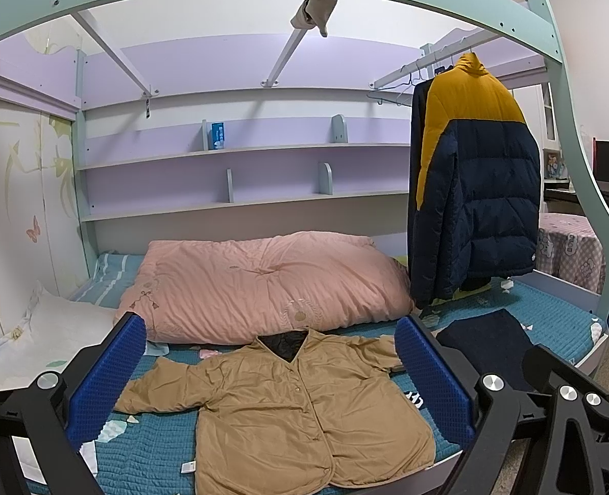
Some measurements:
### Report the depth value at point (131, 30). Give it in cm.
Approx. 111.7 centimetres

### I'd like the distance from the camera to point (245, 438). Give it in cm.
Approx. 53.9 centimetres

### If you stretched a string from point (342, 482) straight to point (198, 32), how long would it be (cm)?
Approx. 177.9 centimetres

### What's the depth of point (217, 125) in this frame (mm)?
Approx. 1293 millimetres

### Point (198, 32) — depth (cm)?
Approx. 121.8 centimetres

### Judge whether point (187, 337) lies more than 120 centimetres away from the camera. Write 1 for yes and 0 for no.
0

